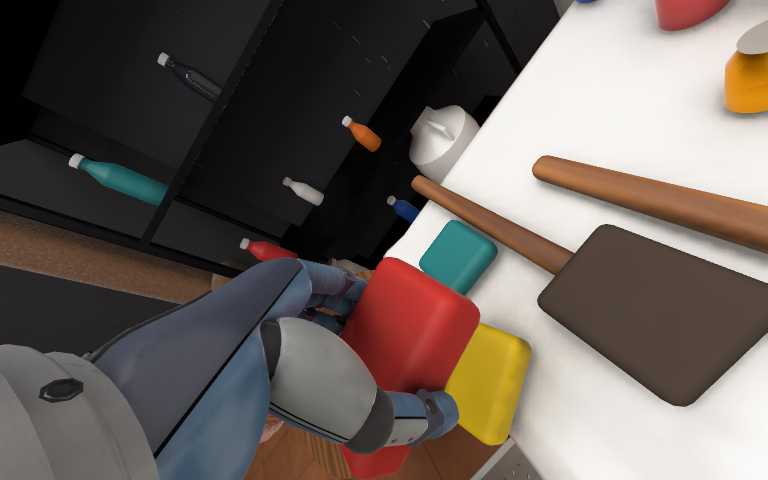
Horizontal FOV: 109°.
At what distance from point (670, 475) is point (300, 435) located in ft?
6.471

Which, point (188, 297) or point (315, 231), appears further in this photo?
point (188, 297)

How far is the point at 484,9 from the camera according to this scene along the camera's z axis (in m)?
0.812

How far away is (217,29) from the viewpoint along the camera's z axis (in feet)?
2.628

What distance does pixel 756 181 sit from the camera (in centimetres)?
16.9

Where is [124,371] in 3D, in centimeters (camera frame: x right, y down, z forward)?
(-4.6, 2.4, 4.9)

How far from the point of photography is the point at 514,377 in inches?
7.90

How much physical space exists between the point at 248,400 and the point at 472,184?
32.4 cm

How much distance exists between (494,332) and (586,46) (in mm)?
321

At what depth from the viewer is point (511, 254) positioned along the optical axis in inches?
10.39

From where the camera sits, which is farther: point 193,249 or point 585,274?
point 193,249

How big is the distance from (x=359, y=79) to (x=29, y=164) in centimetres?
108.2

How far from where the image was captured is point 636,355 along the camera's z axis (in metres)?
0.156

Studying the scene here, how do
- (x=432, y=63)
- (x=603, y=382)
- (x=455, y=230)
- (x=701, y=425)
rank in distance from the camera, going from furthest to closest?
(x=432, y=63)
(x=455, y=230)
(x=603, y=382)
(x=701, y=425)

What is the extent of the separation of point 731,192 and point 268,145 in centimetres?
108.4

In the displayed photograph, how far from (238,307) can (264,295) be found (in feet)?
0.037

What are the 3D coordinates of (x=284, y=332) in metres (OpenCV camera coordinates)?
(-0.027, 0.025, 0.074)

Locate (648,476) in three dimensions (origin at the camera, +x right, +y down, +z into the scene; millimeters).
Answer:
(149, 133, 155)

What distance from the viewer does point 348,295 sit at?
0.504ft

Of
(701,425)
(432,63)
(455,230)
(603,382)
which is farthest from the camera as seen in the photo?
(432,63)

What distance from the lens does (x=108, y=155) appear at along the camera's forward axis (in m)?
0.914

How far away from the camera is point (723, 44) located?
20.9cm

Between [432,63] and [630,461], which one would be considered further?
[432,63]
